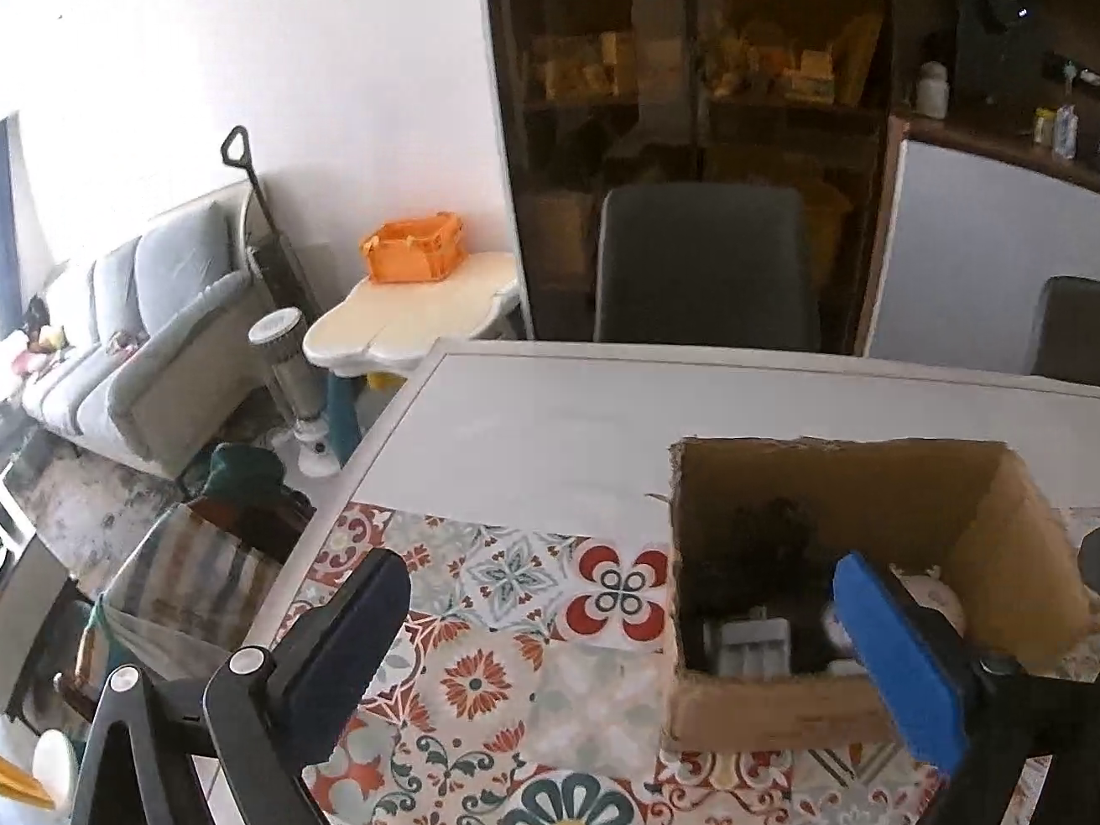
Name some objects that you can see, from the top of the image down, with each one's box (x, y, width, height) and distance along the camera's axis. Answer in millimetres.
cardboard box: [601, 32, 37, 68], 913 mm
cardboard box: [800, 50, 34, 31], 894 mm
white bottle: [916, 61, 33, 59], 864 mm
cardboard box: [784, 70, 52, 35], 917 mm
dark gray chair: [595, 183, 224, 168], 874 mm
cardboard box: [520, 190, 75, 100], 1181 mm
orange plastic basket: [360, 211, 107, 72], 1354 mm
white side table: [303, 252, 216, 126], 1239 mm
cardboard box: [665, 439, 424, 314], 307 mm

